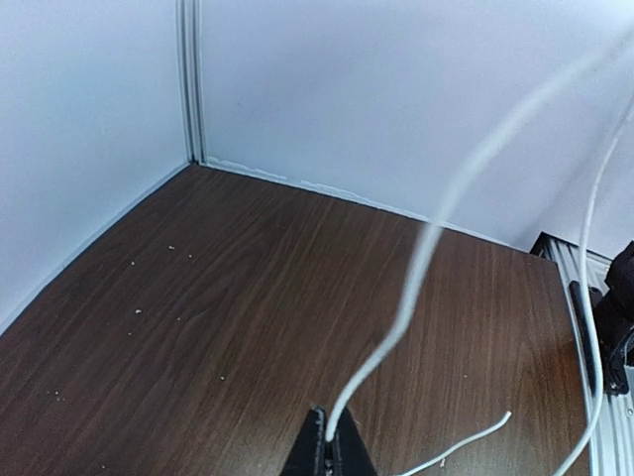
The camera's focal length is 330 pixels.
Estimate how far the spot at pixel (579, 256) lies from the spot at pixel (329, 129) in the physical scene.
0.510 m.

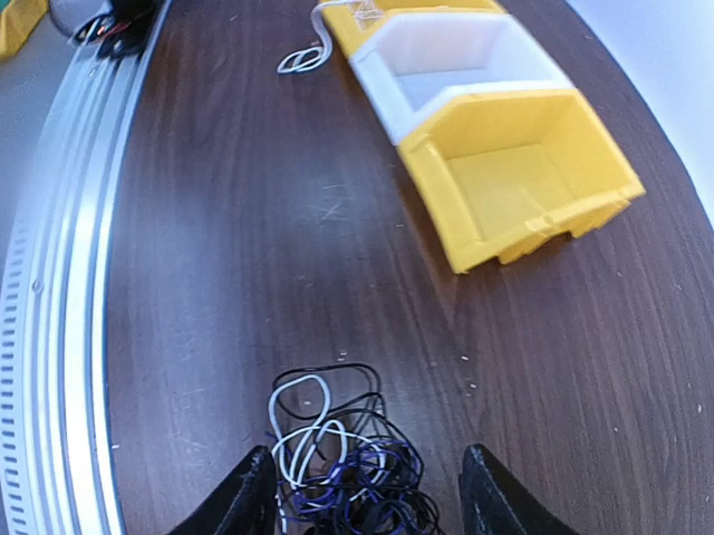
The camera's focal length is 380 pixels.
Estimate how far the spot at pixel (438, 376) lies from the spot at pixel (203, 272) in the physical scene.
0.193 m.

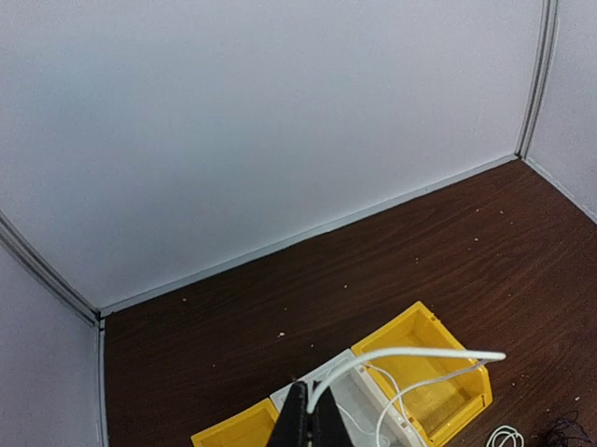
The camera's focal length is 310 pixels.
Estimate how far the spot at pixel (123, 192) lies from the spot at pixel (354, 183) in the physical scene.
0.431 m.

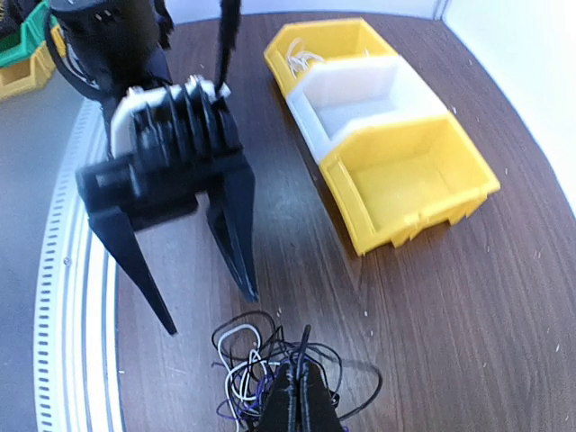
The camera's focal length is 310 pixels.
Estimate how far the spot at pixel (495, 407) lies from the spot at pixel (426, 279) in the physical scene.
0.185 m.

